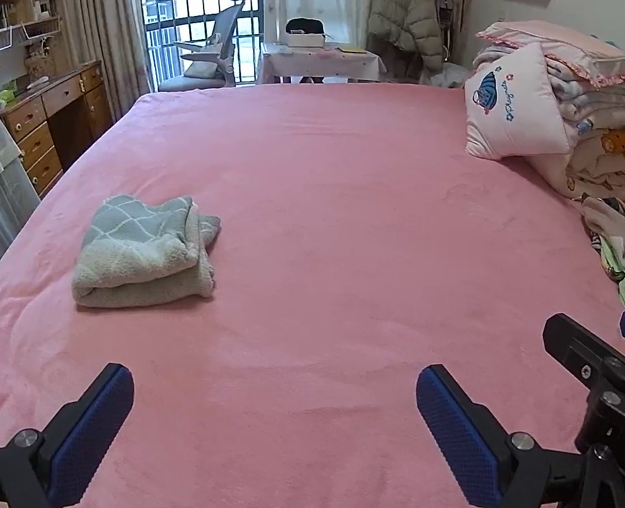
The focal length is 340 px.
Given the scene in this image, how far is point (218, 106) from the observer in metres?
1.177

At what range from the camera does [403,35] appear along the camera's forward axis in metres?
1.794

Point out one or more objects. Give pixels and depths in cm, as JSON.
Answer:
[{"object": "pink embroidered pillow", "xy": [513, 110], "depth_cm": 81.7}]

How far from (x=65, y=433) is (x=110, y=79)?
260.9 centimetres

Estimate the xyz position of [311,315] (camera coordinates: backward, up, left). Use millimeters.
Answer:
(-470, -85, 1)

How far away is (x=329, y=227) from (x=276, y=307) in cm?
21.6

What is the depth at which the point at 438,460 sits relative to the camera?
31.8cm

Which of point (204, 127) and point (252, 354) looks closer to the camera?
point (252, 354)

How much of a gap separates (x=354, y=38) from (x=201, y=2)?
1.124 metres

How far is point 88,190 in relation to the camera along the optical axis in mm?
689

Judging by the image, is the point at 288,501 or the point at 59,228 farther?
the point at 59,228

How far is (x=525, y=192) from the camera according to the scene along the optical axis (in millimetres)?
835

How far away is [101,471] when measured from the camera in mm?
265

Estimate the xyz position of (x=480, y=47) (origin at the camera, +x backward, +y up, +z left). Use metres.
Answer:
(-1.827, 1.432, -1.210)

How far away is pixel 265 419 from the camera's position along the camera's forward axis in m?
0.345

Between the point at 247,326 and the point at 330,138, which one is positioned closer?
the point at 247,326

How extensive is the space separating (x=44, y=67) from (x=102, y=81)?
48.9cm

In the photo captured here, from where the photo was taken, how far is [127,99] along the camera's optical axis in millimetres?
2016
